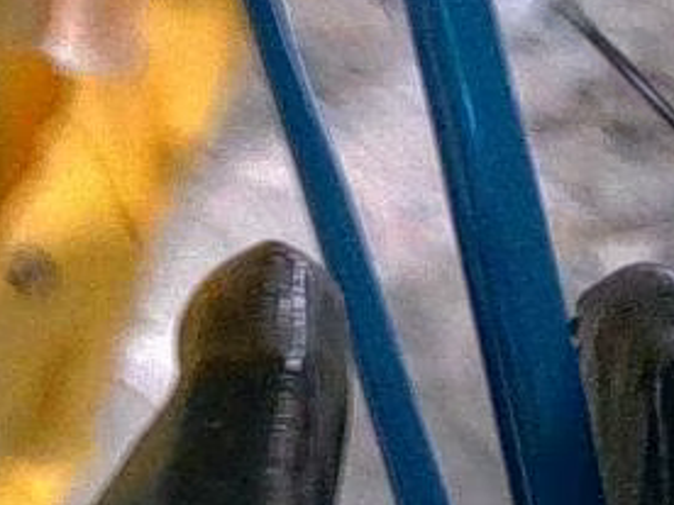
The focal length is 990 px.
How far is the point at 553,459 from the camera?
0.079 meters

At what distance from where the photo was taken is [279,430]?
0.239 ft

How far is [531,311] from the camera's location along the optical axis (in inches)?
3.25

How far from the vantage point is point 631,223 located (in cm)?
117.1

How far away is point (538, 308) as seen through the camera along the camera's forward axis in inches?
3.25

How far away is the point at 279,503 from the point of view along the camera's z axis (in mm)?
67

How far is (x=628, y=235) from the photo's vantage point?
1.161 metres
